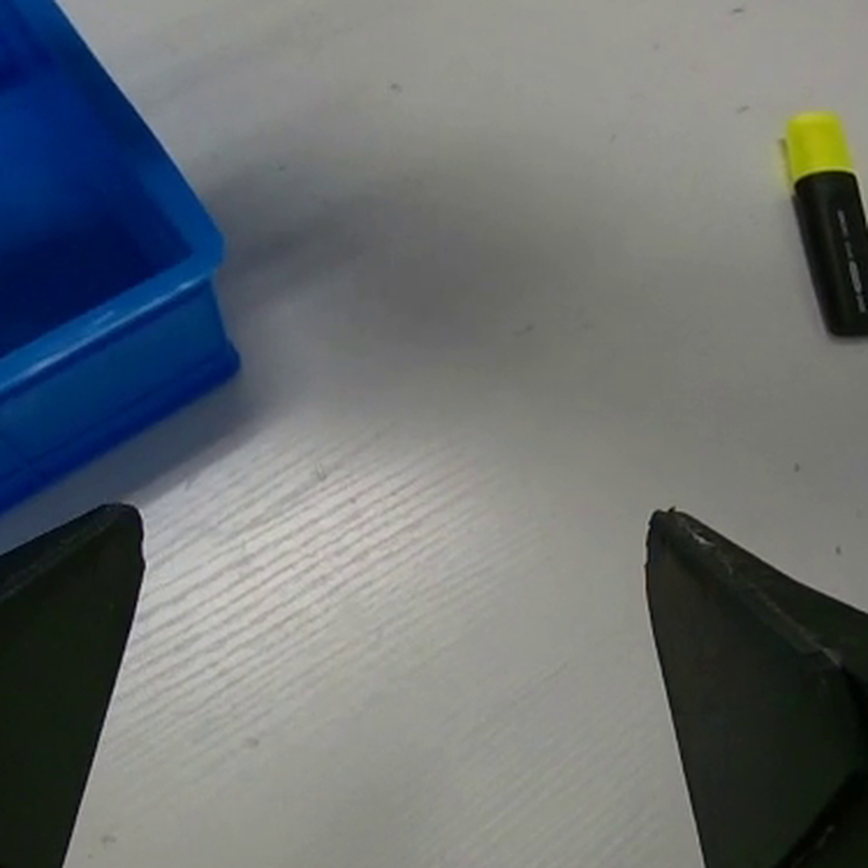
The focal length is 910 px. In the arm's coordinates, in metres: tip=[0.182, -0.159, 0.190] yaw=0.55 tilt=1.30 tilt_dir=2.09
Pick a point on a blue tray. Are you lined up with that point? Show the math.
Blue tray: pixel (10, 311)
Where the gripper would land if lowered vertically: (359, 682)
Error right in the image ≈ -0.142 m
Error up in the image ≈ 0.138 m
Image right, in the arm's axes = (cos(yaw), sin(yaw)) = (cos(0.55), sin(0.55)) = (0.853, 0.523)
Image up, in the arm's axes = (-sin(yaw), cos(yaw)) = (-0.523, 0.853)
Move = error right × image right + error up × image up = -0.142 × (0.853, 0.523) + 0.138 × (-0.523, 0.853) = (-0.193, 0.043) m
Goal = tip + move = (0.182, -0.159) + (-0.193, 0.043) = (-0.011, -0.116) m
Distance to move = √((-0.193)² + 0.043²) = 0.198 m
Lined up (within 0.02 m)? 0.198 ≥ 0.02, so no
